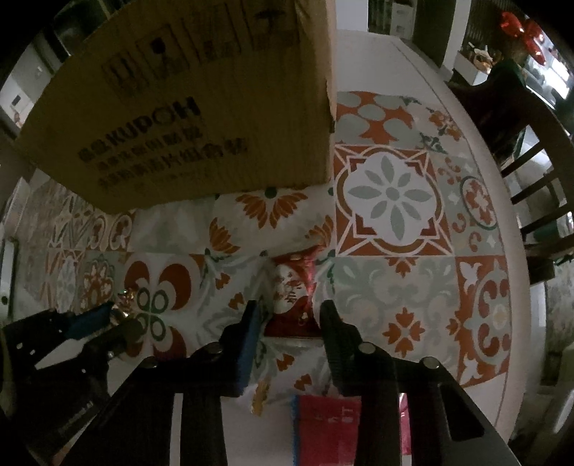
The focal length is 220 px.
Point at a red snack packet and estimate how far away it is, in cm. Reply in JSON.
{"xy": [293, 319], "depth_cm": 11.0}
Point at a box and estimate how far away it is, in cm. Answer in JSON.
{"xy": [184, 99], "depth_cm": 7.4}
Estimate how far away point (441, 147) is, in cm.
15.8
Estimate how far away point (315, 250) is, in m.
0.14
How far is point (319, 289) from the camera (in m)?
0.14
